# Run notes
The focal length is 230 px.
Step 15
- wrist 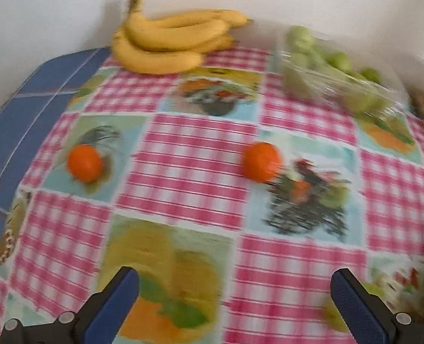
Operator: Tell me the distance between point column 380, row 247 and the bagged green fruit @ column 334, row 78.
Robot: 19.2 cm
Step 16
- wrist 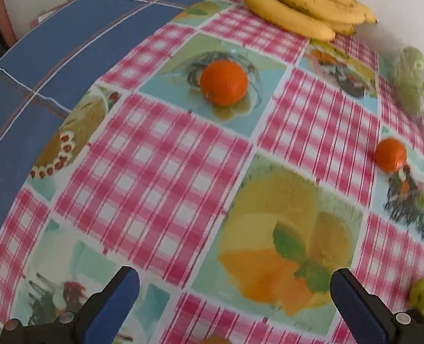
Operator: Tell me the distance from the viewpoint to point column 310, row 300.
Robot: 14.1 cm
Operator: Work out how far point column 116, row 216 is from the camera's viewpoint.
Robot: 15.6 cm
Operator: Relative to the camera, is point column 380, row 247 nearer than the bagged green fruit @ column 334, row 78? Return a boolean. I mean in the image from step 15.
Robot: True
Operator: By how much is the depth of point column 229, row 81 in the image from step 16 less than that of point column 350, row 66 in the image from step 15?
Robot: 11.1 cm
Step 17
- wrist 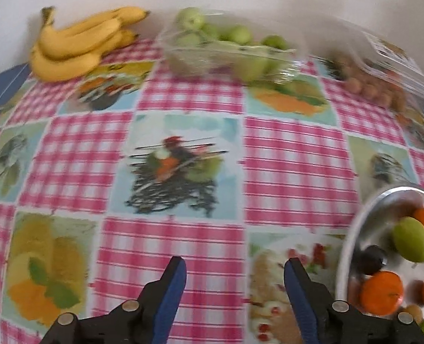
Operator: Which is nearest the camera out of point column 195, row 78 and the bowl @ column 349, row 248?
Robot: The bowl @ column 349, row 248
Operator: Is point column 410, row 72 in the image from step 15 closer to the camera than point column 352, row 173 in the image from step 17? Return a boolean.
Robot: False
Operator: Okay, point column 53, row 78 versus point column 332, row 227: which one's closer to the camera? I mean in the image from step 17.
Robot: Point column 332, row 227
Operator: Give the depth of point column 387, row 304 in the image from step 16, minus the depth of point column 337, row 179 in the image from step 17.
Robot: -7.5 cm
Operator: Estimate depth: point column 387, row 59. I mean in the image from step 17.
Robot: 23.2 cm
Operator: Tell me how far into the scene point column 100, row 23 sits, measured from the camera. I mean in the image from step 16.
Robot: 25.7 cm
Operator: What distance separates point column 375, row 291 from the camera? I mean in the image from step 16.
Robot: 14.4 cm
